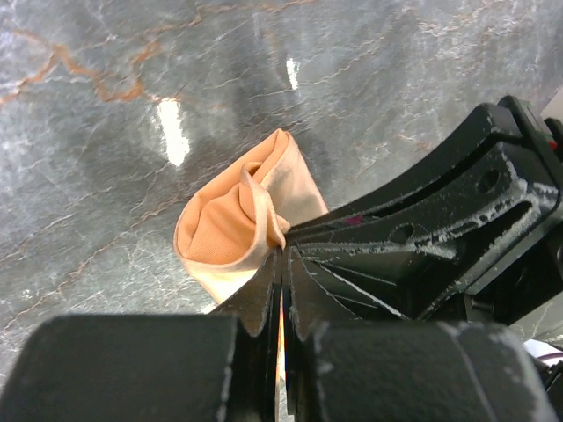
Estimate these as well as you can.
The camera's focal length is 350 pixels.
Operator: The napkin at pixel x=230, y=224 — depth? Round it.
Robot: 15 cm.
Operator: Need depth of point x=398, y=293 from the camera. Round it.
Robot: It's roughly 15 cm from the lens.
Operator: How far off is point x=149, y=253 from whoever took this picture? Round it.
Robot: Approximately 16 cm.
Operator: checking depth order, point x=310, y=94 or point x=263, y=218 nearer the camera?
Robot: Point x=263, y=218 is the nearer one.
Operator: Looking at this photo, what's the depth of point x=200, y=141? Round it.
Robot: Roughly 15 cm.
Operator: i need the depth for point x=179, y=83
Round it.
Robot: About 14 cm from the camera.
